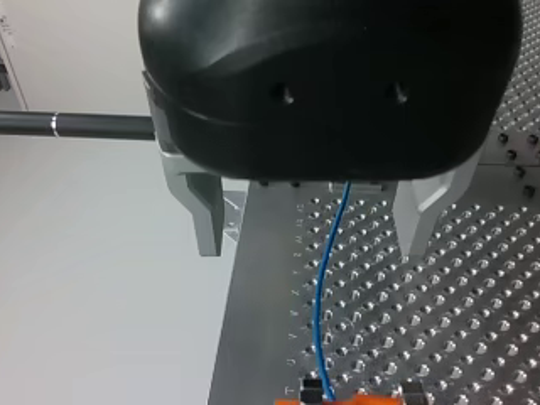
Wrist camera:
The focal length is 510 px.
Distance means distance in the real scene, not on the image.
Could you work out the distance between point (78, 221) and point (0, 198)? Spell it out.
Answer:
twenty-nine centimetres
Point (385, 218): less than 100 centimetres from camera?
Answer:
yep
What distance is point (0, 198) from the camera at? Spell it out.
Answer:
one hundred fifty-eight centimetres
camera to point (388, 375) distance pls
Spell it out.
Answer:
thirty-two centimetres
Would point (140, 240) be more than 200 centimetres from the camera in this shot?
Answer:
nope
